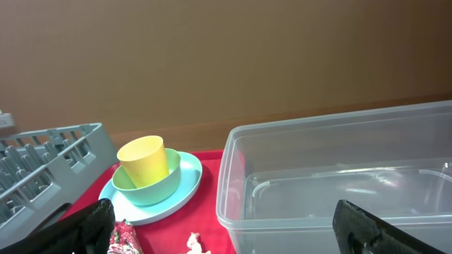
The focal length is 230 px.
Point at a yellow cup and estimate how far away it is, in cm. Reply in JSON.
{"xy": [142, 155], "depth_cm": 35.6}
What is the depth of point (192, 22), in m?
0.538
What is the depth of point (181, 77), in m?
0.605
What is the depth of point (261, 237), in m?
0.198
